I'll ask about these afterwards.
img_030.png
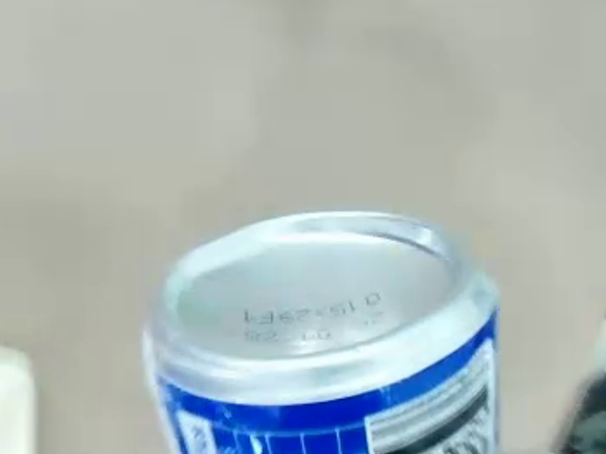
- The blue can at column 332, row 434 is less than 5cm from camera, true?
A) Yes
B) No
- B
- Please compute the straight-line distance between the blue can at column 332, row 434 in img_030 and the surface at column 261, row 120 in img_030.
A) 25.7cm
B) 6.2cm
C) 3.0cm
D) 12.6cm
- A
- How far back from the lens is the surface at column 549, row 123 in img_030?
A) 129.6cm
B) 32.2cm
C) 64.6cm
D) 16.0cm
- B
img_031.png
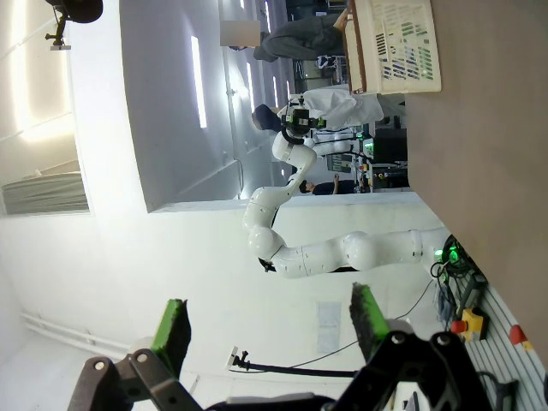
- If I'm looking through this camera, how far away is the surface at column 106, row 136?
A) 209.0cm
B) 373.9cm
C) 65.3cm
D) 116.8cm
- A
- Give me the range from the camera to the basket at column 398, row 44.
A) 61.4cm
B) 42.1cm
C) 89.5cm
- A
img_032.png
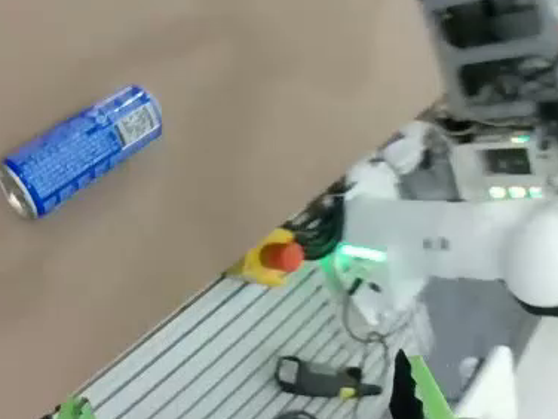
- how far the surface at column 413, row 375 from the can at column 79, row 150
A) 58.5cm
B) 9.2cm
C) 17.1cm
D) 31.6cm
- D
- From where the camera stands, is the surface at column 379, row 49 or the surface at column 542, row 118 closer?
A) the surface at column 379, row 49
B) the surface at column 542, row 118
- A
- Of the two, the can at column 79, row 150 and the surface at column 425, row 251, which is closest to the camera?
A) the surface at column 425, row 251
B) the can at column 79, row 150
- B
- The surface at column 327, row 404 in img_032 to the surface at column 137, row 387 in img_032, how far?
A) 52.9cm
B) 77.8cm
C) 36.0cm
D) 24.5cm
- C
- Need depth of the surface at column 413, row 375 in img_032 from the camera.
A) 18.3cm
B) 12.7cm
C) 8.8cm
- B
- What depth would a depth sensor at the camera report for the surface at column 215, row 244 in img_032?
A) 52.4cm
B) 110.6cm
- A
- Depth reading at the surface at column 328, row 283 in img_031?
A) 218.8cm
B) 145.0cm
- A
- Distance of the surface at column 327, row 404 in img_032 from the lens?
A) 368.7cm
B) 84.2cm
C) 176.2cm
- B
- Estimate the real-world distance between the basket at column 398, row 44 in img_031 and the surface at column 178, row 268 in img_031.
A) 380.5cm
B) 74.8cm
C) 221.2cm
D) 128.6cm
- C
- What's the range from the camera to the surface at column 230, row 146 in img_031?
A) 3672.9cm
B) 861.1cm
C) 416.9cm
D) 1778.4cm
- C
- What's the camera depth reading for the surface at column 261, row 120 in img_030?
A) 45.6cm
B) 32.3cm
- B
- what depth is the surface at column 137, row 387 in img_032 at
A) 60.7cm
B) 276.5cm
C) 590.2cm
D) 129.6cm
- A
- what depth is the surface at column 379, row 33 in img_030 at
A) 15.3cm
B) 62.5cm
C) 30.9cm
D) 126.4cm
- C
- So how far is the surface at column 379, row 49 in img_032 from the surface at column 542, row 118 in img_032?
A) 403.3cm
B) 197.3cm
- B
